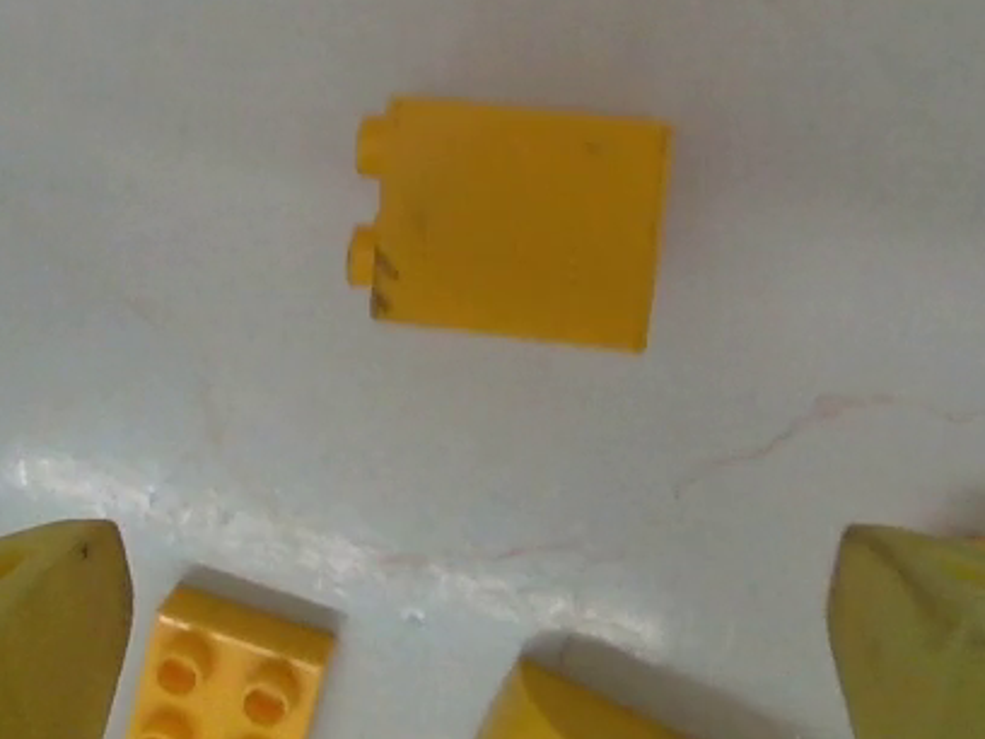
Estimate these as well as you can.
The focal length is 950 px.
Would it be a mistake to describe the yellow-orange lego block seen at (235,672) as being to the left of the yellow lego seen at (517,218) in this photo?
No
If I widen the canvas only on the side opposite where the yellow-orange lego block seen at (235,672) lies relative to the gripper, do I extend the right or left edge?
Right
